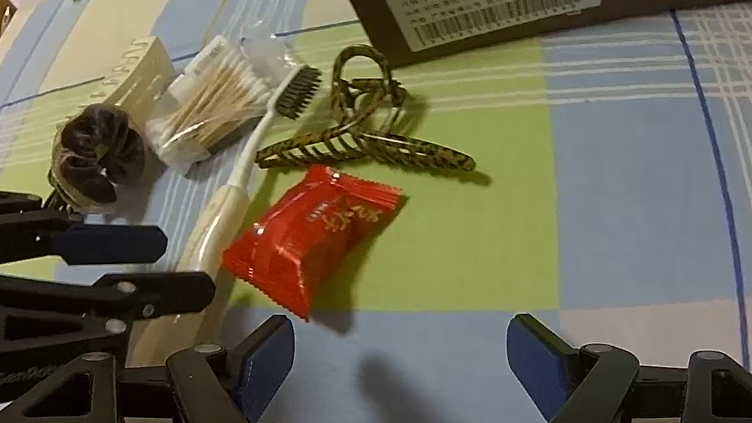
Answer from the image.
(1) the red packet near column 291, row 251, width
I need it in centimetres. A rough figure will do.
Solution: 4 centimetres.
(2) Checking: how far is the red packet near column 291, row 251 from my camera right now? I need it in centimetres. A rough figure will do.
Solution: 19 centimetres.
